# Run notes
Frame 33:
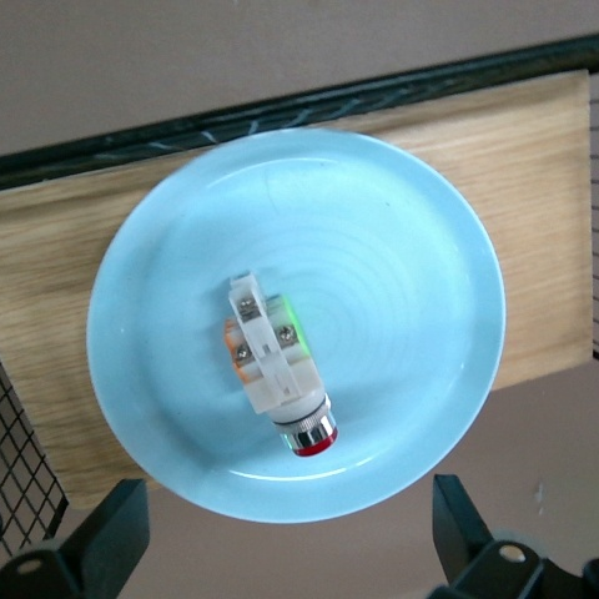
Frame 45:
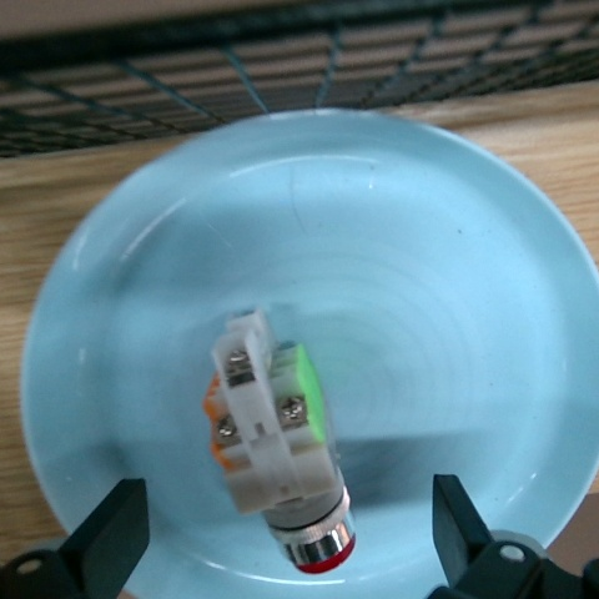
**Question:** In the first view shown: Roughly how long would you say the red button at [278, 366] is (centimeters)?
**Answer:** 8

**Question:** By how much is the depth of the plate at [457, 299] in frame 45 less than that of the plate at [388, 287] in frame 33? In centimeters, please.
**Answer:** 7

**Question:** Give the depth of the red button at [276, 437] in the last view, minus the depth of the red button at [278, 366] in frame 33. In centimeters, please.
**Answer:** -6

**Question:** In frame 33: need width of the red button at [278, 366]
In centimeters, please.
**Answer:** 3

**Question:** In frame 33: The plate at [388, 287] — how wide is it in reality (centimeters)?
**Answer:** 18

